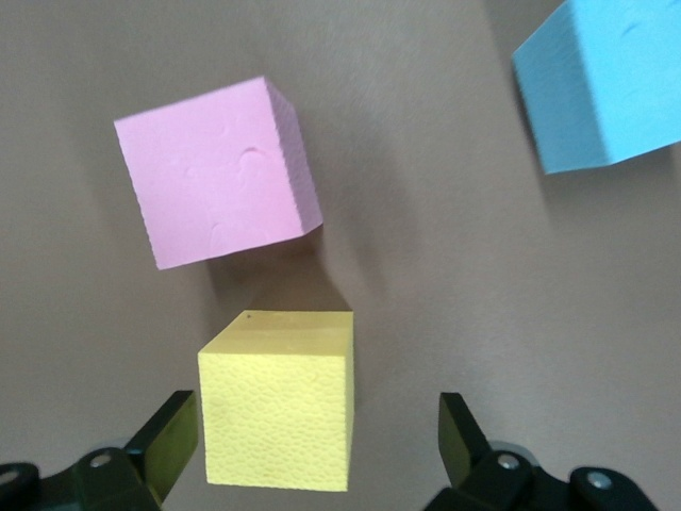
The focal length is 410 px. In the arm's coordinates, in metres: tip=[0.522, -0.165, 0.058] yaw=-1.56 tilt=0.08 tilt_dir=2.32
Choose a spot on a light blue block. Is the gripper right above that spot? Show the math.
Light blue block: pixel (599, 68)
Spot straight below the gripper: (318, 412)
Gap right in the picture: about 0.102 m
Gap up in the picture: about 0.130 m
Picture right, in the arm's axes = (cos(yaw), sin(yaw)) = (cos(-1.56), sin(-1.56)) = (0.011, -1.000)
Picture up, in the arm's axes = (-sin(yaw), cos(yaw)) = (1.000, 0.011)
Move = gap right * picture right + gap up * picture up = 0.102 * (0.011, -1.000) + 0.130 * (1.000, 0.011) = (0.131, -0.101) m
Target = tip + move = (0.522, -0.165) + (0.131, -0.101) = (0.653, -0.266) m
Distance to move = sqrt(0.131^2 + (-0.101)^2) = 0.165 m
Lined up (within 0.02 m)? 0.165 >= 0.02, so no
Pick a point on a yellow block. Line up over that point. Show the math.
Yellow block: pixel (278, 389)
Spot straight below the gripper: (318, 412)
Gap right in the picture: about -0.017 m
Gap up in the picture: about 0.010 m
Picture right, in the arm's axes = (cos(yaw), sin(yaw)) = (cos(-1.56), sin(-1.56)) = (0.011, -1.000)
Picture up, in the arm's axes = (-sin(yaw), cos(yaw)) = (1.000, 0.011)
Move = gap right * picture right + gap up * picture up = -0.017 * (0.011, -1.000) + 0.010 * (1.000, 0.011) = (0.010, 0.017) m
Target = tip + move = (0.522, -0.165) + (0.010, 0.017) = (0.532, -0.148) m
Distance to move = sqrt(0.010^2 + 0.017^2) = 0.01972 m
Lined up before moving (within 0.02 m)? 0.01972 < 0.02, so yes
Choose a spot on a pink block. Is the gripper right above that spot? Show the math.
Pink block: pixel (216, 160)
Spot straight below the gripper: (318, 412)
Gap right in the picture: about -0.037 m
Gap up in the picture: about 0.101 m
Picture right, in the arm's axes = (cos(yaw), sin(yaw)) = (cos(-1.56), sin(-1.56)) = (0.011, -1.000)
Picture up, in the arm's axes = (-sin(yaw), cos(yaw)) = (1.000, 0.011)
Move = gap right * picture right + gap up * picture up = -0.037 * (0.011, -1.000) + 0.101 * (1.000, 0.011) = (0.101, 0.038) m
Target = tip + move = (0.522, -0.165) + (0.101, 0.038) = (0.623, -0.127) m
Distance to move = sqrt(0.101^2 + 0.038^2) = 0.108 m
Lined up (within 0.02 m)? 0.108 >= 0.02, so no
